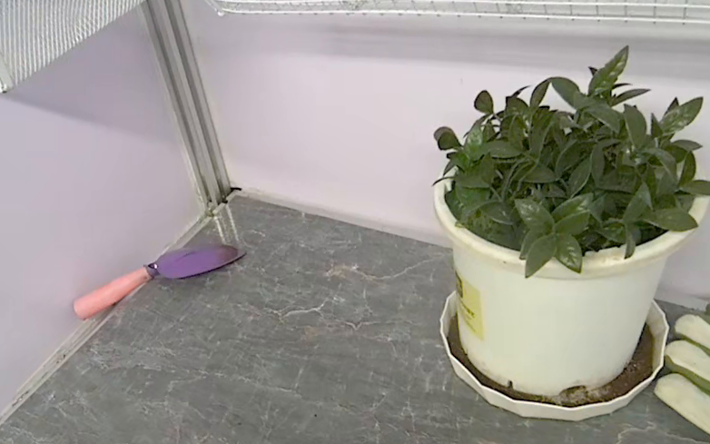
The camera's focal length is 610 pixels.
[request] Distance from camera to point <52, 9>: does it exceed 33 centimeters?
A) Yes
B) No
[reply] A
[request] Distance from camera to point <541, 414>: does it exceed 20 centimeters?
A) Yes
B) No
[reply] A
[request] Distance from camera to point <519, 243>: does it exceed 20 centimeters?
A) No
B) Yes
[reply] B
[request] Distance from camera to point <139, 375>: does it exceed 100 centimeters?
A) No
B) Yes
[reply] A
[request] Distance from camera to point <467, 310>: does it exceed 20 centimeters?
A) Yes
B) No
[reply] A
[request] Distance from camera to point <413, 440>: does it exceed 82 centimeters?
A) No
B) Yes
[reply] A
[request] Looking at this photo, what's the depth of point <326, 383>?
A) 12.0 centimeters
B) 5.7 centimeters
C) 53.6 centimeters
D) 25.3 centimeters
[reply] C
